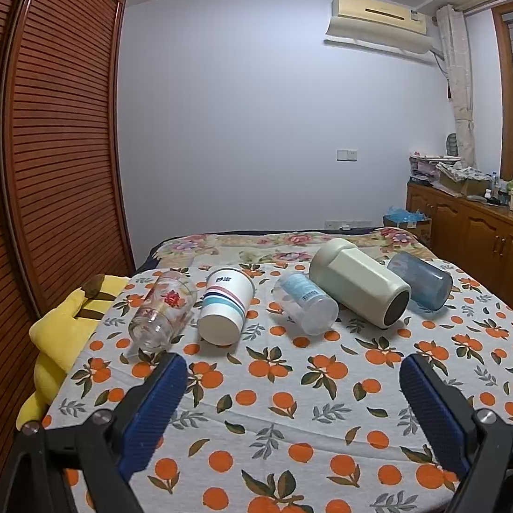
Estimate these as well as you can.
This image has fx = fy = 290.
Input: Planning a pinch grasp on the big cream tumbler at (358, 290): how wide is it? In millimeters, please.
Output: Something like 76 mm.
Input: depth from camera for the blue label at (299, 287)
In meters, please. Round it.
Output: Its depth is about 0.37 m.
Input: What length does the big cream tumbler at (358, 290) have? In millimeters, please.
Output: close to 149 mm
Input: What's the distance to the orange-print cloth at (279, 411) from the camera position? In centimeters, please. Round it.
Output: I'd say 25 cm.
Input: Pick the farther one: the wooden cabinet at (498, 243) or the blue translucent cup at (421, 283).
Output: The wooden cabinet is further.
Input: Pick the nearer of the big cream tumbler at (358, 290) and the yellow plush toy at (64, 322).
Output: That's the big cream tumbler.
